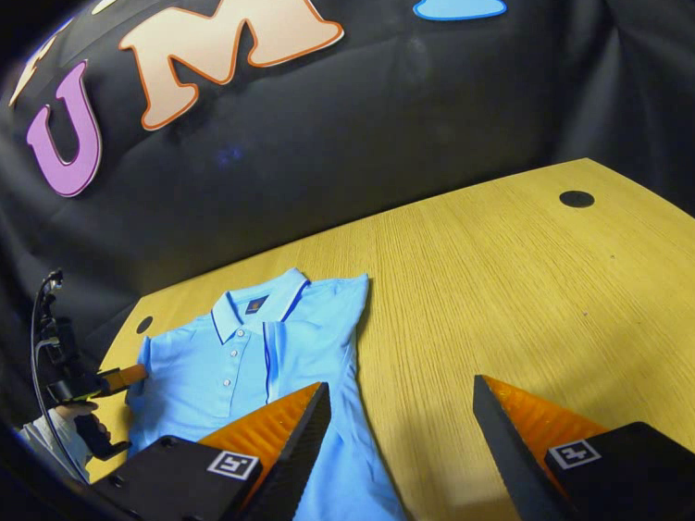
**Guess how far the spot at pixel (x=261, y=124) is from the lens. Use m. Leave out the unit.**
0.399

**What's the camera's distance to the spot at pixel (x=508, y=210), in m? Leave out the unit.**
0.364

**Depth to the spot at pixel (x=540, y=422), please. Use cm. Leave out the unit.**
8.0

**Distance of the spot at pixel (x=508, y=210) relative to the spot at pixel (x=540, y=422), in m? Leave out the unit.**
0.357

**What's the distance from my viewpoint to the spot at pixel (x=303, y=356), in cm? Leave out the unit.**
28.7

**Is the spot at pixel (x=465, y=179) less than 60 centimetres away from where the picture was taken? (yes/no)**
Yes.

